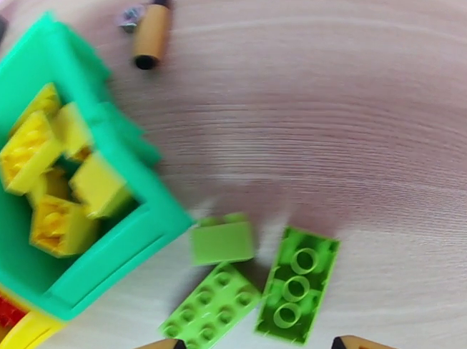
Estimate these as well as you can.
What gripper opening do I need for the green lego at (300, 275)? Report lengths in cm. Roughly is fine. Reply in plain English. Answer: A grasp on the green lego at (300, 275) requires a jaw opening of about 3 cm.
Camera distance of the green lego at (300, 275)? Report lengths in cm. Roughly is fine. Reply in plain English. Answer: The depth of the green lego at (300, 275) is 16 cm.
